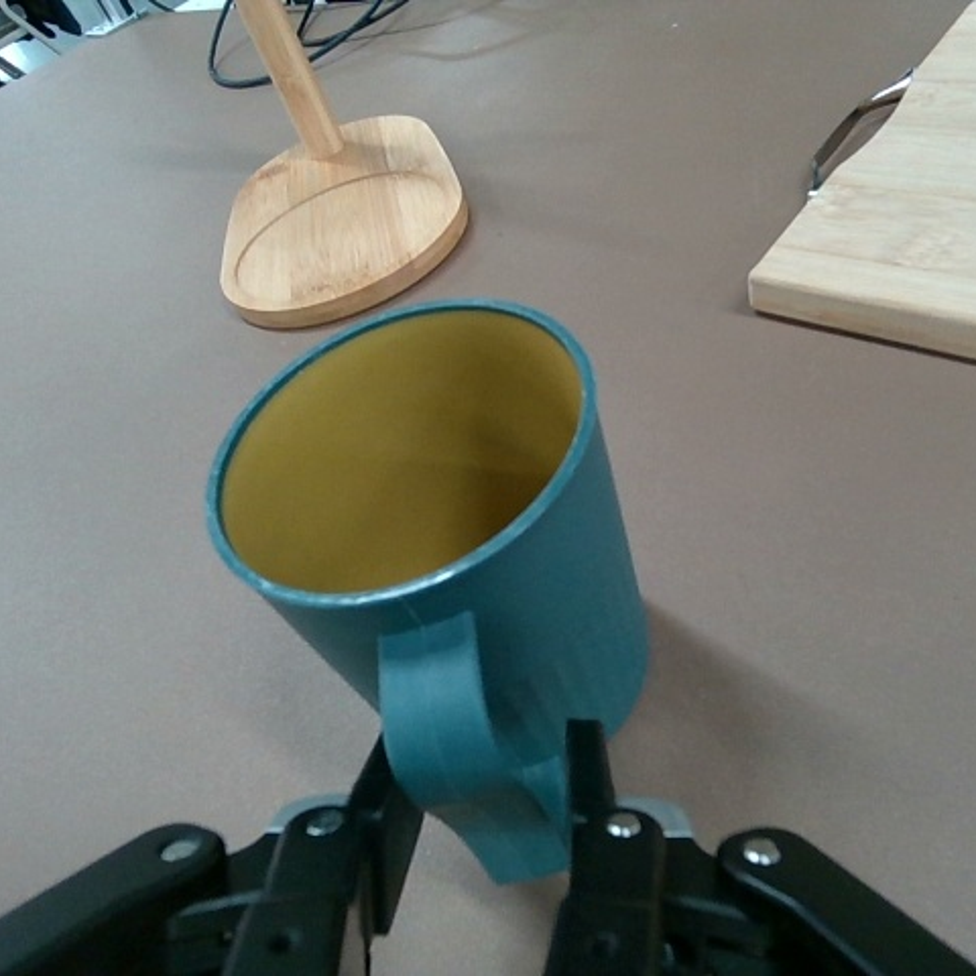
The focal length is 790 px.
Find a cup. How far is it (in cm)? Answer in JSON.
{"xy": [413, 497], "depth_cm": 20.8}
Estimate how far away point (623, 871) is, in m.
0.106
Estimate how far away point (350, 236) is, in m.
0.412
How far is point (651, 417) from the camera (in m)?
0.283
